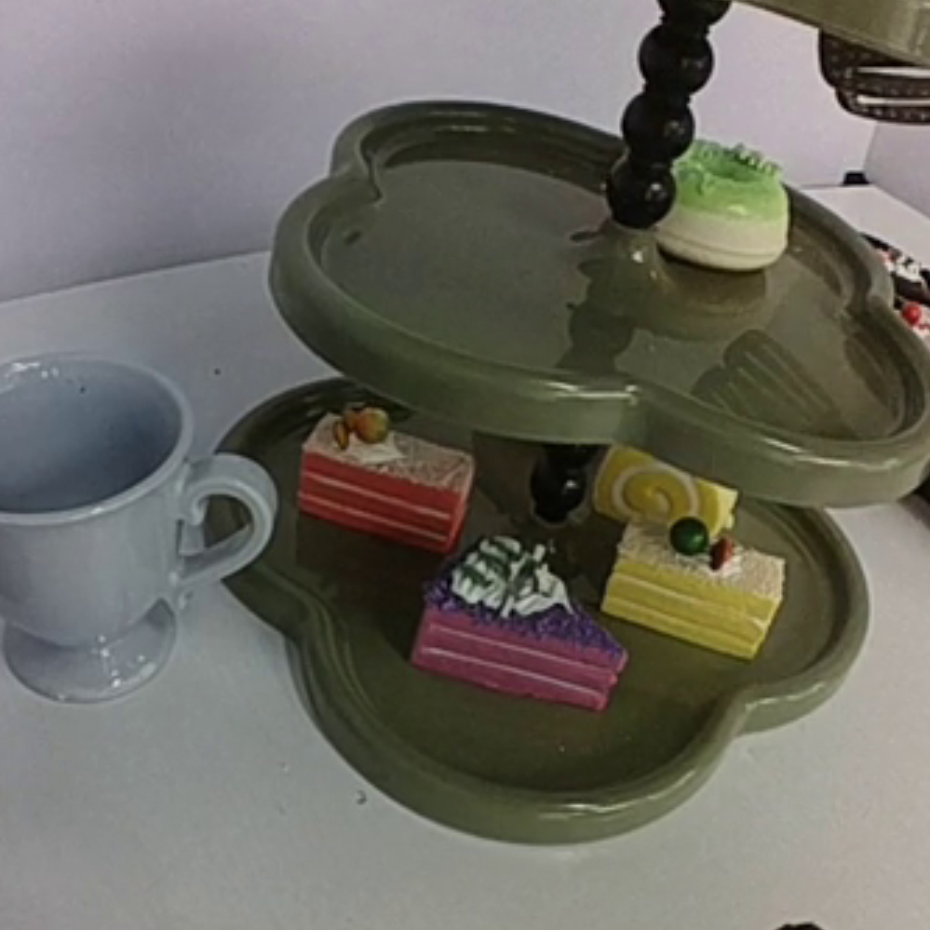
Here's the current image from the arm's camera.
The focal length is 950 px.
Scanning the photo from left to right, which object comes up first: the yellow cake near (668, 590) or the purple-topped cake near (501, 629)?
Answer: The purple-topped cake.
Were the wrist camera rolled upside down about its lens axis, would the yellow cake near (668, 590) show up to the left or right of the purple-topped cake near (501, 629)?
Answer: Left.
